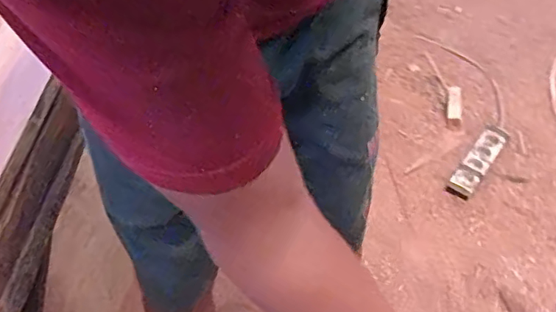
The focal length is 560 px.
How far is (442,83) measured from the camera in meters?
1.762

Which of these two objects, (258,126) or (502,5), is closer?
(258,126)

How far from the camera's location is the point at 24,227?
26.94 inches

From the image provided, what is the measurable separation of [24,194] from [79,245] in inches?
17.12

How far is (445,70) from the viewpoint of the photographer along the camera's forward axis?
1797mm

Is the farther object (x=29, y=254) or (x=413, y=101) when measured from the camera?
(x=413, y=101)

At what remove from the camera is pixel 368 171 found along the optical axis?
707 mm

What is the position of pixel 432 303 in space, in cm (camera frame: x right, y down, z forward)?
(33.7, 32.2, 122.8)

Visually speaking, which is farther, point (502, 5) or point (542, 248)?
point (502, 5)

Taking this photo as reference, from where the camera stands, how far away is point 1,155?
64.7cm

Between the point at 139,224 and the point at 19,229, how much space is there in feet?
0.482

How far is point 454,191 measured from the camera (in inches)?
57.19

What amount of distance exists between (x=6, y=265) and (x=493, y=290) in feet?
3.283

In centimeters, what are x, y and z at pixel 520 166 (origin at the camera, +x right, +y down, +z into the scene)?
(64.7, 2.9, 150.5)

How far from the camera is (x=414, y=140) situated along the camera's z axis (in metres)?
1.555

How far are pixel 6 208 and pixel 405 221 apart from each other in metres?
0.987

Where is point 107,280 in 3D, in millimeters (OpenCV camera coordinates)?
(-355, 259, 1165)

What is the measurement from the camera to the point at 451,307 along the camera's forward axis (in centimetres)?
121.9

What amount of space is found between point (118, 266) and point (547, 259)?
963 mm

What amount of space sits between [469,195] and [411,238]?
0.204m

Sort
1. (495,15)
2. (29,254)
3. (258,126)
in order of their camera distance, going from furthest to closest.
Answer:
(495,15) → (29,254) → (258,126)

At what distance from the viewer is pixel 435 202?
143.0cm

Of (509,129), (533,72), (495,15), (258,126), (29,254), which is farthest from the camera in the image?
(495,15)
